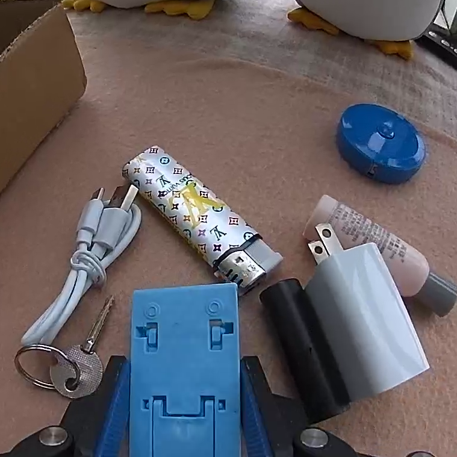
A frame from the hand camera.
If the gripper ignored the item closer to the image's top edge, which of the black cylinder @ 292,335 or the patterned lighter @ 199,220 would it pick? the black cylinder
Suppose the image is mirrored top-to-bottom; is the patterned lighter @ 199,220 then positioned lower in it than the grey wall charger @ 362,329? yes
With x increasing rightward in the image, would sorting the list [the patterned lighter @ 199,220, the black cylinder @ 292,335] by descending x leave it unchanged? no
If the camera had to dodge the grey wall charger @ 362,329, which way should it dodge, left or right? left
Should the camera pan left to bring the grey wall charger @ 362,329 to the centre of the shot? no
